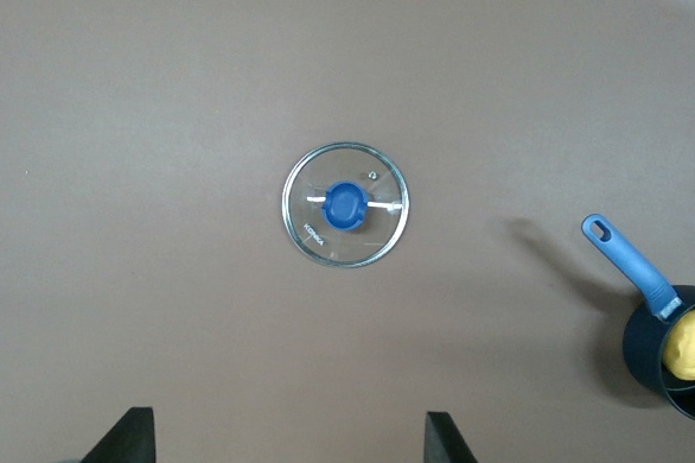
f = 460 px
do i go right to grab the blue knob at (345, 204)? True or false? True
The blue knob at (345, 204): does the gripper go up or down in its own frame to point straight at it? Up
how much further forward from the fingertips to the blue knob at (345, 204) Approximately 42.9cm
